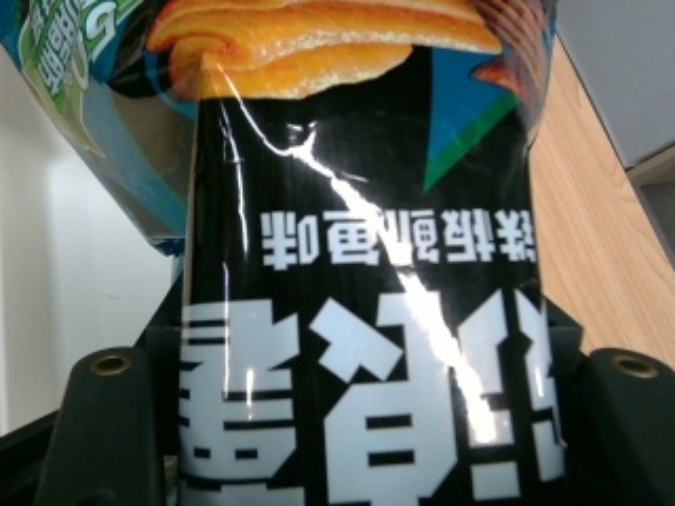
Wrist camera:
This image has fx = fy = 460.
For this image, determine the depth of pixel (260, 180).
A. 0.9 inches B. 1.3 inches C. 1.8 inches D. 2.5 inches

D

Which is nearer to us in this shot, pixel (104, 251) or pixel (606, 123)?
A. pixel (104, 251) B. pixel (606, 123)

A

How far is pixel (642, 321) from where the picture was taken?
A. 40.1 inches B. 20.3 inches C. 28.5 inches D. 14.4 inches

D

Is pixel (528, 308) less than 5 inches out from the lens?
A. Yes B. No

A

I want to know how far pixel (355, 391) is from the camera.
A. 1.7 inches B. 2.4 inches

B

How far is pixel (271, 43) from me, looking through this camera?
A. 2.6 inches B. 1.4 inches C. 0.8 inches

A

